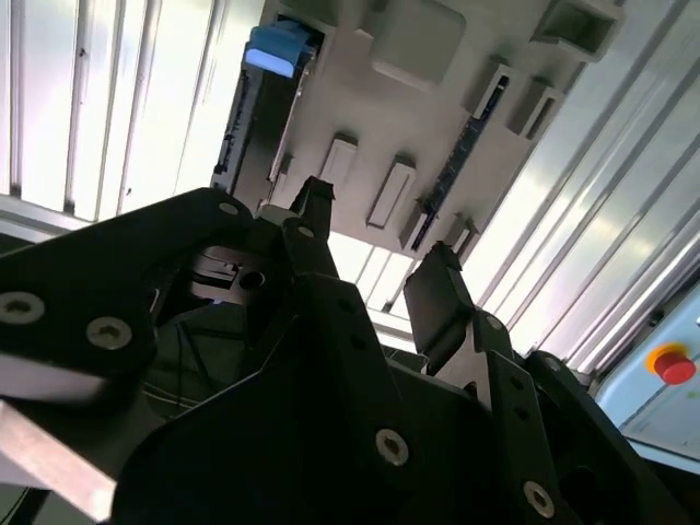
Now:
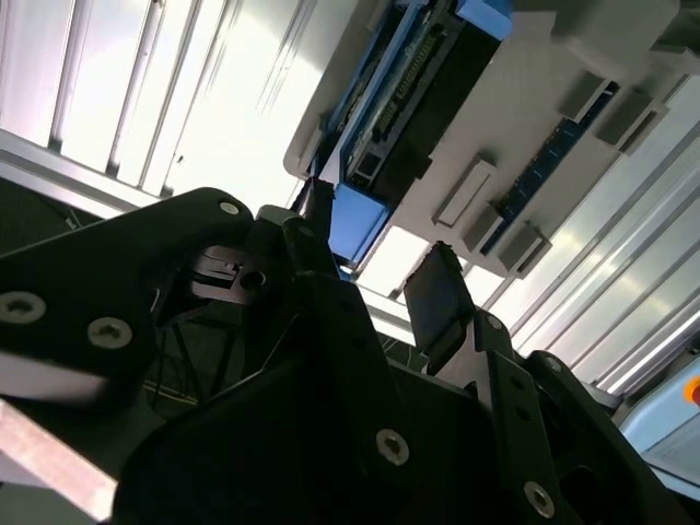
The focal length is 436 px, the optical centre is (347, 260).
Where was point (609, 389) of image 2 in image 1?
[579, 368]
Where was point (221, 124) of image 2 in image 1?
[157, 156]
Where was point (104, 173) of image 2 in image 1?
[62, 212]
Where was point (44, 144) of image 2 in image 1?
[6, 192]
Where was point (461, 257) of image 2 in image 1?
[401, 254]
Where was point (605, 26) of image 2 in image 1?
[402, 47]
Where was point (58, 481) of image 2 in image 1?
on the gripper
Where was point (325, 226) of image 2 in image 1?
on the gripper
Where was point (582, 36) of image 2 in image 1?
[385, 58]
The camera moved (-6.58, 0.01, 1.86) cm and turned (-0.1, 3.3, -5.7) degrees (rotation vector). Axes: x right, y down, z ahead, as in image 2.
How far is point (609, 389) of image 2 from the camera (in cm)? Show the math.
In image 1: (579, 368)
Lens distortion: small
Without the rotation = (579, 368) rotated by (0.1, -3.3, 5.7) degrees = (536, 385)
Shift in x = 536 - 609 = -73 px
Pixels from centre = 536 - 347 = 189 px
Depth = (focal length * move right - pixels from centre * move ahead) / shift = (436 * (-6.58) - 189 * 1.86) / (-73) = (-2868.88 - 351.54) / (-73) = -3220.42 / (-73) = 44.1 cm
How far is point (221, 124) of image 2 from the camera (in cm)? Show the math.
In image 1: (157, 156)
Lens distortion: small
Without the rotation = (157, 156) rotated by (0.1, -3.3, 5.7) degrees = (138, 132)
Shift in x = 138 - 221 = -83 px
Pixels from centre = 138 - 347 = -209 px
Depth = (focal length * move right - pixels from centre * move ahead) / shift = (436 * (-6.58) - (-209) * 1.86) / (-83) = (-2868.88 - (-388.74)) / (-83) = -2480.14 / (-83) = 29.9 cm
